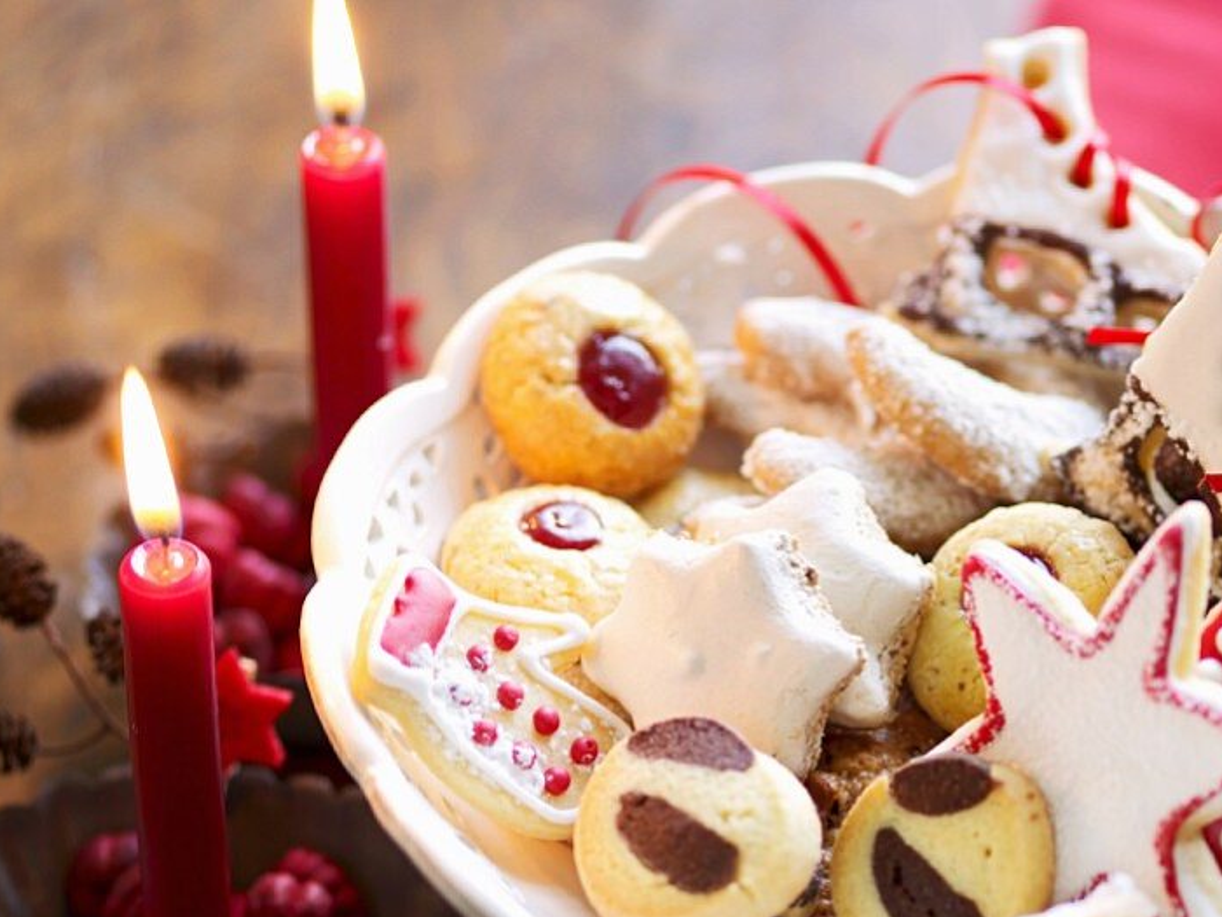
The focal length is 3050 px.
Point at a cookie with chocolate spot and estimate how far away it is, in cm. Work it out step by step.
Pixel: (699, 841)
Edge pixels: (589, 785), (814, 902)
Apparent size = sqrt((814 - 589)^2 + (902 - 785)^2) = 254 px
Physical size: about 4.0 cm
Distance from the camera = focal length * physical size / apparent size = 3050 * 4.0 / 254 = 48.0 cm
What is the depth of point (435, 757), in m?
0.499
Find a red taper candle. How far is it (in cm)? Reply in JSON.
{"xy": [173, 730], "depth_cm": 52.3}
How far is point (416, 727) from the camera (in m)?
0.497
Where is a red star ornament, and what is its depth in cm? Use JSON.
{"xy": [1125, 725], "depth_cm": 47.8}
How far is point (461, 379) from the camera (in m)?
0.571
